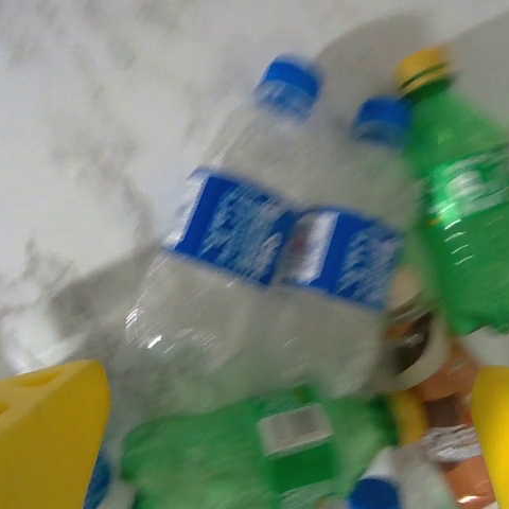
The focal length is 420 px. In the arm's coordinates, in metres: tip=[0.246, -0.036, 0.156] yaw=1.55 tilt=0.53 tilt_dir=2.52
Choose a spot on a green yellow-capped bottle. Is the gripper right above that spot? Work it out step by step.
Green yellow-capped bottle: at (476, 223)
Spot straight below the gripper: (223, 303)
Gap right in the image ≈ 0.130 m
Gap up in the image ≈ 0.036 m
Image right, in the arm's axes = (cos(yaw), sin(yaw)) = (cos(1.55), sin(1.55)) = (0.021, 1.000)
Image up, in the arm's axes = (-sin(yaw), cos(yaw)) = (-1.000, 0.021)
Move = gap right * image right + gap up * image up = 0.130 * (0.021, 1.000) + 0.036 * (-1.000, 0.021) = (-0.033, 0.131) m
Target = tip + move = (0.246, -0.036) + (-0.033, 0.131) = (0.213, 0.095) m
Length of the move = sqrt((-0.033)^2 + 0.131^2) = 0.135 m
Lined up (within 0.02 m)? 0.135 >= 0.02, so no
